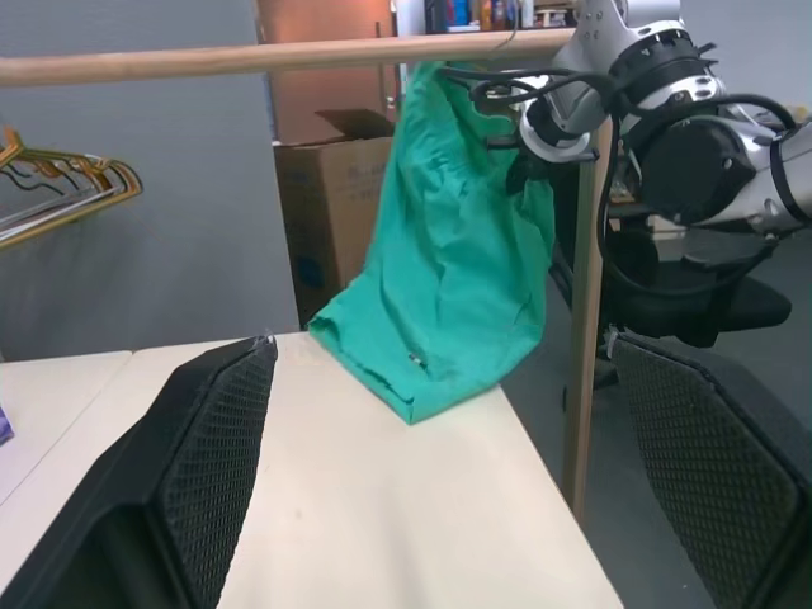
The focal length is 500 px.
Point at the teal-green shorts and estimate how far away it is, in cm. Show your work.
Location: (452, 254)
Edges: (392, 408), (510, 123)
Apparent size = √((510 − 392)² + (408 − 123)²) = 308 px
Real size ≈ 27.3 cm
Distance = focal length × real size / apparent size = 500 × 27.3 / 308 = 44.3 cm
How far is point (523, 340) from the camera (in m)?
0.472
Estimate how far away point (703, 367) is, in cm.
7.6
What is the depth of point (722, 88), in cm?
30.9
